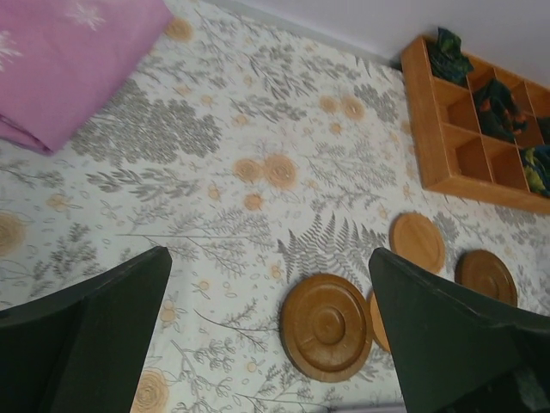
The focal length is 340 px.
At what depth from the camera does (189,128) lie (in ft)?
1.22

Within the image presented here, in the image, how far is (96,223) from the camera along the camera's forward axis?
303 mm

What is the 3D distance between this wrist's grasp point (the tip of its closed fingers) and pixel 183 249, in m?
0.20

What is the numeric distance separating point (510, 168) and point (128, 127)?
57.3 cm

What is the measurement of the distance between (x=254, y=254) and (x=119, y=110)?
206 millimetres

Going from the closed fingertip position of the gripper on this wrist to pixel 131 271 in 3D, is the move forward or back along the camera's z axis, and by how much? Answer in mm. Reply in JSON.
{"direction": "back", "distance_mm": 39}

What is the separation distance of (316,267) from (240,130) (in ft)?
0.60

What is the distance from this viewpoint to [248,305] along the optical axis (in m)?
0.33

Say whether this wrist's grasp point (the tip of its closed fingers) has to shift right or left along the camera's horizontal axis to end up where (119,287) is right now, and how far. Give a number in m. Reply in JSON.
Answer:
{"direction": "left", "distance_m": 0.044}

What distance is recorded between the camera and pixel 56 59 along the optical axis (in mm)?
292

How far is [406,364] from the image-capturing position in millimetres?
110

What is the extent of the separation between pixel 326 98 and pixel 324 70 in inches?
1.94

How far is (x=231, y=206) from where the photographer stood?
361 mm

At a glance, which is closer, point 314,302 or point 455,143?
point 314,302

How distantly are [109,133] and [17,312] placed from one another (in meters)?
0.30

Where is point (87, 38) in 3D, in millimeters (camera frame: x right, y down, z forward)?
(-180, -164, 313)

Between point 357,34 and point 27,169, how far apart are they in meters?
0.49

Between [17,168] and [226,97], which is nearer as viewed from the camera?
[17,168]

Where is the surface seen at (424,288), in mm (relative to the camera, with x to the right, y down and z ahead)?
(43, 23, 97)

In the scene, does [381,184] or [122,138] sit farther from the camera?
[381,184]

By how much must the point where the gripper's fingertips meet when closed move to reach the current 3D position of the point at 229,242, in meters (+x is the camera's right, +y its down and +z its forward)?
(-0.046, 0.014, 0.198)

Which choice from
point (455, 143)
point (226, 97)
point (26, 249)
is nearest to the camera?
point (26, 249)

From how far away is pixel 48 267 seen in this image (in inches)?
10.93

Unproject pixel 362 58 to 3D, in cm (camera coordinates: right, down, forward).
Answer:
(13.6, -24.6, 53.4)

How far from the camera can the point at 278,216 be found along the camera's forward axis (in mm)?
380

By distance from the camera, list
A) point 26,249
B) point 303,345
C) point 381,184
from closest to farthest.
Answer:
point 26,249
point 303,345
point 381,184

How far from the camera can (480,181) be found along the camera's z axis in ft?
1.54
